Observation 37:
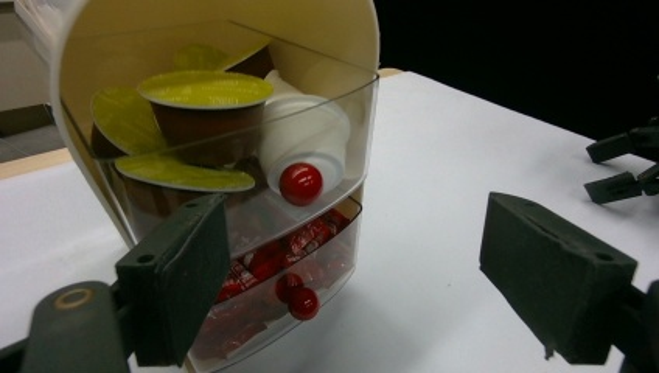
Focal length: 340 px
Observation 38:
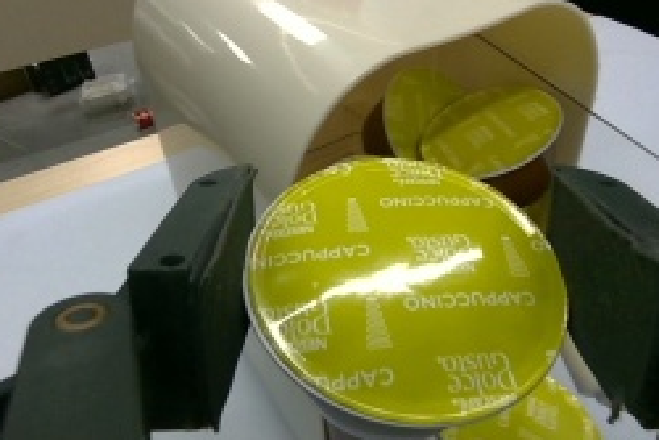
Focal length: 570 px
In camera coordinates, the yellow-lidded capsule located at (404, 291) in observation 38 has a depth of 8.7 cm.
